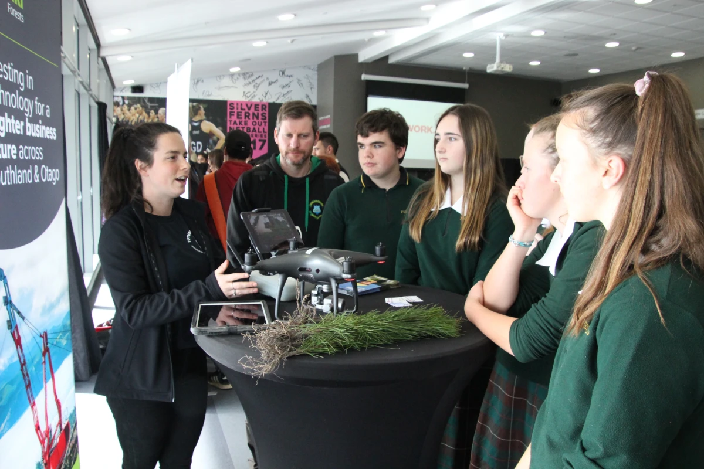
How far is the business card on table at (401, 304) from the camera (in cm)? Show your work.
Opposite edges: (386, 303), (411, 304)
True size ≈ 7.5 cm
Size in pixels = √((411 − 386)² + (304 − 303)²) = 25 px
Focal length ≈ 530 px
Depth = focal length × true size ÷ size in pixels = 530 × 7.5 ÷ 25 = 159.0 cm
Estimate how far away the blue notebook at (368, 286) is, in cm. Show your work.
Opposite edges: (339, 292), (394, 280)
True size ≈ 19.0 cm
Size in pixels = √((394 − 339)² + (292 − 280)²) = 56 px
Depth = focal length × true size ÷ size in pixels = 530 × 19.0 ÷ 56 = 179.8 cm
